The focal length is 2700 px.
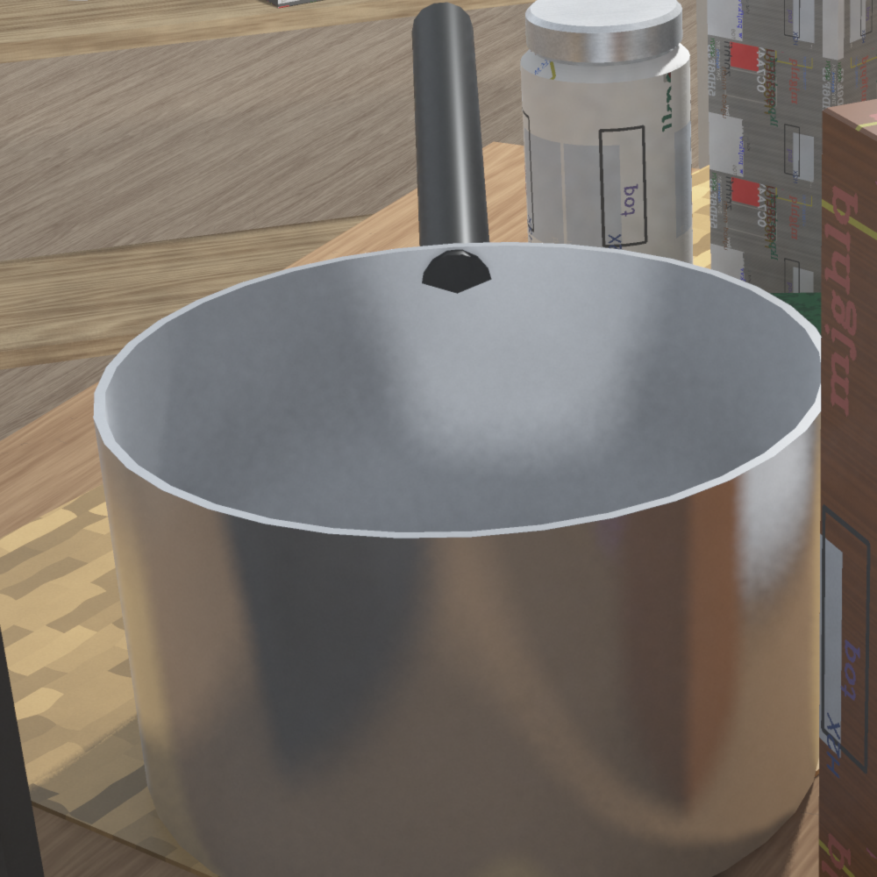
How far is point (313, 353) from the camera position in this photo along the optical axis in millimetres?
823

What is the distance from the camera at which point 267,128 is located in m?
3.344

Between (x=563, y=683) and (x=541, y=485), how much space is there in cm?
19.2

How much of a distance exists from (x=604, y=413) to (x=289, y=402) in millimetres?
97

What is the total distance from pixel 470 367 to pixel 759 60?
22.4 centimetres

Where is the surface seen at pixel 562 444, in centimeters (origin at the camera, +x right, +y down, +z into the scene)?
(3.9, 0.2, 84.3)

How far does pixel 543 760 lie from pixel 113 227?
7.957 ft

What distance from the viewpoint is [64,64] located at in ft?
11.967

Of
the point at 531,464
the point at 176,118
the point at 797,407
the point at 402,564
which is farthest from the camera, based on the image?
the point at 176,118

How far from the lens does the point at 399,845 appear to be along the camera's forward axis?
68.5 centimetres

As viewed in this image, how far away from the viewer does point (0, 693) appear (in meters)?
0.663

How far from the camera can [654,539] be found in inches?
25.84

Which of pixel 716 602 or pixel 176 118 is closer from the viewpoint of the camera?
pixel 716 602

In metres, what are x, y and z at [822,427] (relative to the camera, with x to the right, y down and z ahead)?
(0.091, -0.003, 0.639)

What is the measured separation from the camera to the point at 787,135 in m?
0.997

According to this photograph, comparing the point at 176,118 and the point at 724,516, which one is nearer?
the point at 724,516

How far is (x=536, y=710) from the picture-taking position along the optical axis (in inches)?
26.22
